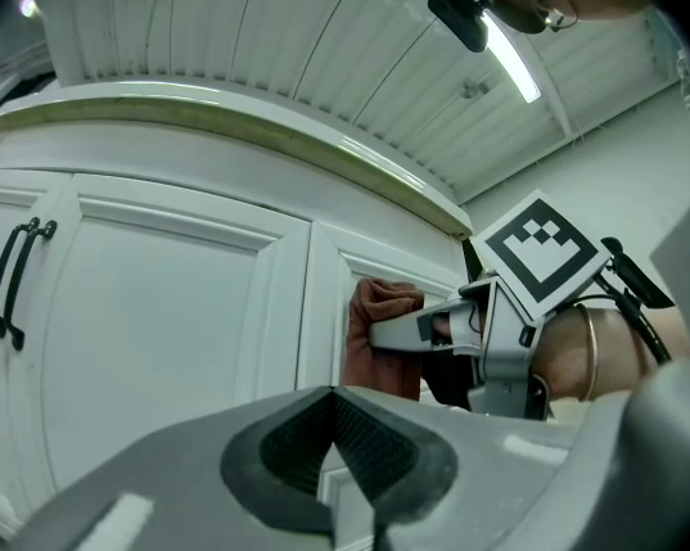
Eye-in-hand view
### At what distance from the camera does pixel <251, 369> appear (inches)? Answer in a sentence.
Pixel <251, 369> has a depth from the camera of 5.5 in.

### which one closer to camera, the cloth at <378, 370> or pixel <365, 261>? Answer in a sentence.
Of the cloth at <378, 370> and pixel <365, 261>, nearest the camera position is the cloth at <378, 370>.

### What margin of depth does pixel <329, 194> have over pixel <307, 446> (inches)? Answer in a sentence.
With pixel <307, 446> set to zero depth, pixel <329, 194> sits at 6.8 in.

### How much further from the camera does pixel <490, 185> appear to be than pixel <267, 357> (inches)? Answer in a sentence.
How much farther pixel <490, 185> is than pixel <267, 357> from the camera: 85.2 in.

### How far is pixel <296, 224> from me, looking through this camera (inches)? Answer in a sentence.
From the viewpoint of this photo, pixel <296, 224> is 8.0 in away.

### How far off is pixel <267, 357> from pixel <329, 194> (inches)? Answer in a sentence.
Pixel <329, 194> and pixel <267, 357> are 8.2 in apart.

